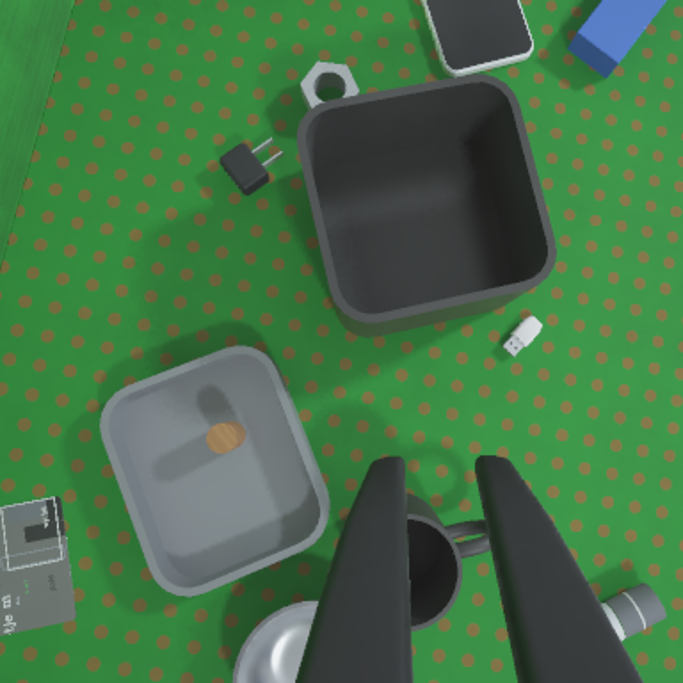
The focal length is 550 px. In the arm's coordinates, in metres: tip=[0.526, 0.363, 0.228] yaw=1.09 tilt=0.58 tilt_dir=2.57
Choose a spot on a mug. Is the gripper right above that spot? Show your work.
Mug: pixel (436, 561)
Going straight down, the gripper lands at: (381, 416)
Gap right in the picture ≈ 0.039 m
Gap up in the picture ≈ -0.104 m
Picture right, in the arm's axes = (cos(yaw), sin(yaw)) = (cos(1.09), sin(1.09)) = (0.462, 0.887)
Picture up, in the arm's axes = (-sin(yaw), cos(yaw)) = (-0.887, 0.462)
Move = gap right × picture right + gap up × picture up = 0.039 × (0.462, 0.887) + (-0.104) × (-0.887, 0.462) = (0.110, -0.013) m
New position = tip + move = (0.526, 0.363) + (0.110, -0.013) = (0.636, 0.350) m
Length of the move = √(0.110² + (-0.013)²) = 0.111 m
Lined up (within 0.02 m)? 0.111 ≥ 0.02, so no
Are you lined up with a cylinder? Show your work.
Cylinder: pixel (224, 436)
Going straight down, the gripper lands at: (381, 416)
Gap right in the picture ≈ -0.107 m
Gap up in the picture ≈ -0.012 m
Picture right, in the arm's axes = (cos(yaw), sin(yaw)) = (cos(1.09), sin(1.09)) = (0.462, 0.887)
Picture up, in the arm's axes = (-sin(yaw), cos(yaw)) = (-0.887, 0.462)
Move = gap right × picture right + gap up × picture up = -0.107 × (0.462, 0.887) + (-0.012) × (-0.887, 0.462) = (-0.039, -0.100) m
New position = tip + move = (0.526, 0.363) + (-0.039, -0.100) = (0.487, 0.263) m
Length of the move = √((-0.039)² + (-0.100)²) = 0.107 m
Lined up (within 0.02 m)? 0.107 ≥ 0.02, so no
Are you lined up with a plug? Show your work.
Plug: pixel (522, 335)
Going straight down, the gripper lands at: (381, 416)
Gap right in the picture ≈ 0.107 m
Gap up in the picture ≈ 0.060 m
Picture right, in the arm's axes = (cos(yaw), sin(yaw)) = (cos(1.09), sin(1.09)) = (0.462, 0.887)
Picture up, in the arm's axes = (-sin(yaw), cos(yaw)) = (-0.887, 0.462)
Move = gap right × picture right + gap up × picture up = 0.107 × (0.462, 0.887) + 0.060 × (-0.887, 0.462) = (-0.004, 0.123) m
New position = tip + move = (0.526, 0.363) + (-0.004, 0.123) = (0.522, 0.486) m
Length of the move = √((-0.004)² + 0.123²) = 0.123 m
Lined up (within 0.02 m)? 0.123 ≥ 0.02, so no
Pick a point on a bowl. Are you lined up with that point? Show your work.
Bowl: pixel (276, 646)
Going straight down, the gripper lands at: (381, 416)
Gap right in the picture ≈ -0.075 m
Gap up in the picture ≈ -0.160 m
Picture right, in the arm's axes = (cos(yaw), sin(yaw)) = (cos(1.09), sin(1.09)) = (0.462, 0.887)
Picture up, in the arm's axes = (-sin(yaw), cos(yaw)) = (-0.887, 0.462)
Move = gap right × picture right + gap up × picture up = -0.075 × (0.462, 0.887) + (-0.160) × (-0.887, 0.462) = (0.107, -0.140) m
New position = tip + move = (0.526, 0.363) + (0.107, -0.140) = (0.633, 0.223) m
Length of the move = √(0.107² + (-0.140)²) = 0.176 m
Lined up (within 0.02 m)? 0.176 ≥ 0.02, so no
